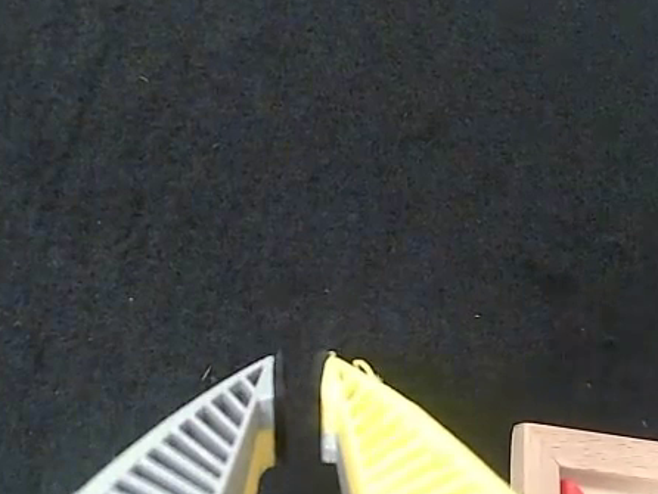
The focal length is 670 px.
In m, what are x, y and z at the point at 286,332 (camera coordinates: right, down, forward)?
(-0.012, 0.024, 0.184)

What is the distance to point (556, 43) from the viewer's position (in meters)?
0.242

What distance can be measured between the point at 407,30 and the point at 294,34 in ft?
0.130

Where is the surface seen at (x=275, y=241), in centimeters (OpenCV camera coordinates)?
(-1.6, -0.2, 19.5)

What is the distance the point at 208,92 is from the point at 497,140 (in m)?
0.094

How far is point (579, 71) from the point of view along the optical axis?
238 mm

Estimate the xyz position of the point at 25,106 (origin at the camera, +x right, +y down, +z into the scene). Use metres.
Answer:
(-0.091, -0.042, 0.203)

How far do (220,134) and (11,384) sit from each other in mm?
92

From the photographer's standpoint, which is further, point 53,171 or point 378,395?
point 53,171

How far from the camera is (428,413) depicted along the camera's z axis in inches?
7.07

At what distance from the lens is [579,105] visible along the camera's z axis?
9.14 inches

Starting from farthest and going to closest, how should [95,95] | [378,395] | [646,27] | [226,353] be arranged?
[646,27]
[95,95]
[226,353]
[378,395]

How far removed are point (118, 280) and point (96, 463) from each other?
49 mm

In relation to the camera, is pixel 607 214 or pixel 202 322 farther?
pixel 607 214

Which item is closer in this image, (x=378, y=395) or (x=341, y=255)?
(x=378, y=395)

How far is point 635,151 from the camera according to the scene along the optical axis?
0.227 meters

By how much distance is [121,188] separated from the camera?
0.195 m

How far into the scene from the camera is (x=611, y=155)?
225 mm

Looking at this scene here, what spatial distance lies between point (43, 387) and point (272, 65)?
12.1 cm

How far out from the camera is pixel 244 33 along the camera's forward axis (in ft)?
0.738

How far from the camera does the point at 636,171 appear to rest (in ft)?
0.734

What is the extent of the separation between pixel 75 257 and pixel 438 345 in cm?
10.4

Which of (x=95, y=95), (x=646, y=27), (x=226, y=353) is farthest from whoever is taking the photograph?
(x=646, y=27)
